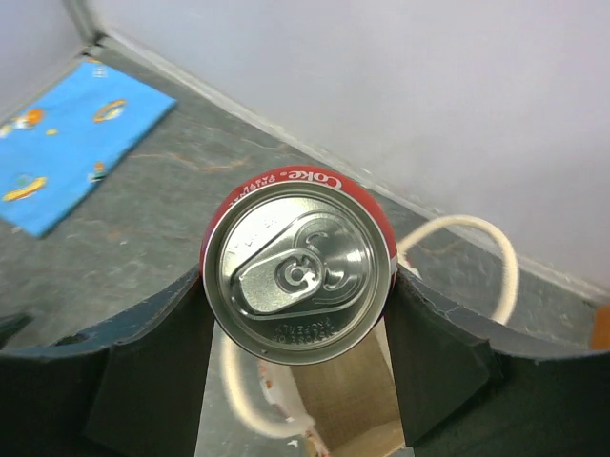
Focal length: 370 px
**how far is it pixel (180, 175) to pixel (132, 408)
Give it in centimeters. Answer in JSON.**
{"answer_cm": 51.5}

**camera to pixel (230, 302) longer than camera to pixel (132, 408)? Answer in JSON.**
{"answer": true}

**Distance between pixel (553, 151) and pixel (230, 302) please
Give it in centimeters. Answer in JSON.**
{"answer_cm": 40.7}

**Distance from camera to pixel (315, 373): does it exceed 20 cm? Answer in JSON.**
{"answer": true}

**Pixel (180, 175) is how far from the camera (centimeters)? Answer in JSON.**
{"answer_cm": 55.0}

